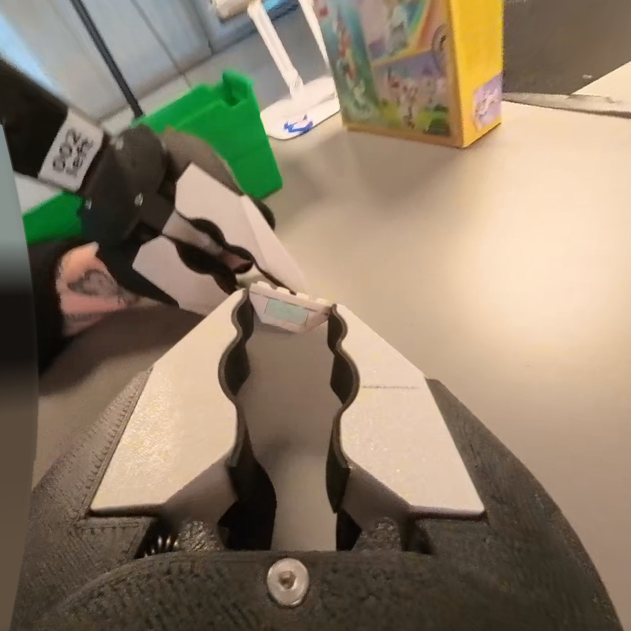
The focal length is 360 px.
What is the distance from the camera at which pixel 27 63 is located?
2.180m

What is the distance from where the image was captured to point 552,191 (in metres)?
0.245

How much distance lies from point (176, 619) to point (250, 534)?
0.409ft

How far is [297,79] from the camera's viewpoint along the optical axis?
64.8 cm

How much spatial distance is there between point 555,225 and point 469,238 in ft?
0.150

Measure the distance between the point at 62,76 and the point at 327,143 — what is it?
2.792 m

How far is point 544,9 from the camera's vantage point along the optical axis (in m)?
0.414

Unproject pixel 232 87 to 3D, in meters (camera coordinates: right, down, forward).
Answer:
(-0.107, -0.283, 0.458)

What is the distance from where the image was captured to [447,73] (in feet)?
0.967

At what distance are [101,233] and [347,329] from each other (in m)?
0.170

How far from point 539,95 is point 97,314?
0.459 meters

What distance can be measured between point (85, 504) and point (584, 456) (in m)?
0.161

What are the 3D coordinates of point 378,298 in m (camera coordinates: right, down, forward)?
(0.039, -0.010, 0.231)

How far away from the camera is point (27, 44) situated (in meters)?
2.141

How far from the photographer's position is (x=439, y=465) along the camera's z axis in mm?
71

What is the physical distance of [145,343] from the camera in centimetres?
29.1

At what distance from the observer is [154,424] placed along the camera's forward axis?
0.076 metres

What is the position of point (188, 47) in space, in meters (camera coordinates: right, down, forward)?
(-0.847, -1.746, 2.393)
